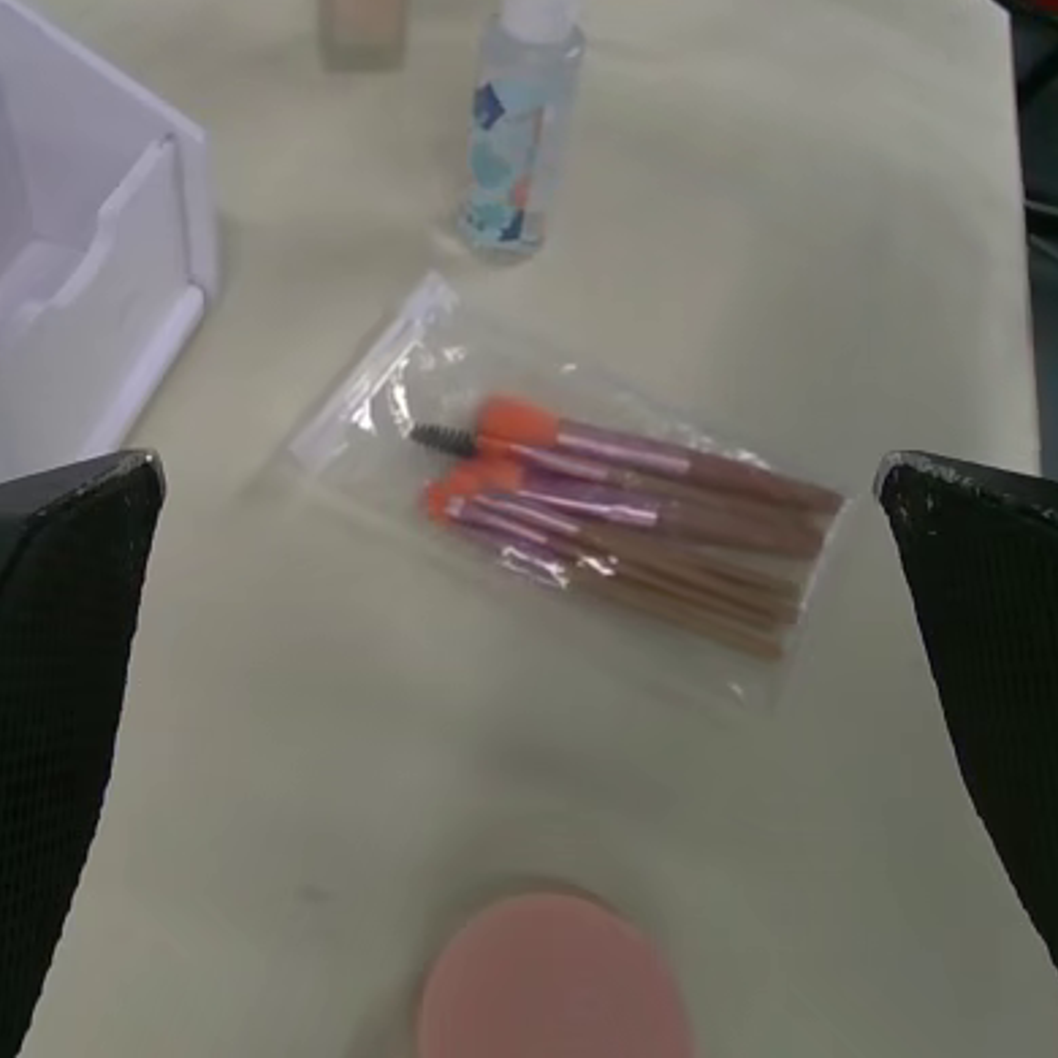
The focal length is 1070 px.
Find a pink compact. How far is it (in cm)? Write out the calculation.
Location: (546, 975)
Edge pixels: (429, 976), (671, 976)
Apparent size = 671 - 429 = 242 px
Actual size ≈ 5.0 cm
Depth = focal length · actual size / apparent size = 1070 · 5.0 / 242 = 22.1 cm
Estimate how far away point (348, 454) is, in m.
0.323
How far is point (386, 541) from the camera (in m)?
0.304
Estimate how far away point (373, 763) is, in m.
0.261
